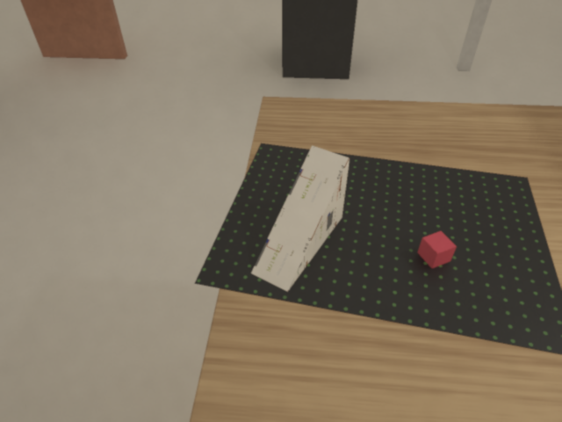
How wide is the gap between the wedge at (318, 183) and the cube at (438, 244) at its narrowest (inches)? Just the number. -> 4.4
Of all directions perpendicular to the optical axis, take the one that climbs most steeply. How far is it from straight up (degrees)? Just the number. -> 43
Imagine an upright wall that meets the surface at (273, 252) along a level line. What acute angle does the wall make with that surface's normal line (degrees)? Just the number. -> 35
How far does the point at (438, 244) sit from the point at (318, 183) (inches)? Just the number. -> 6.5
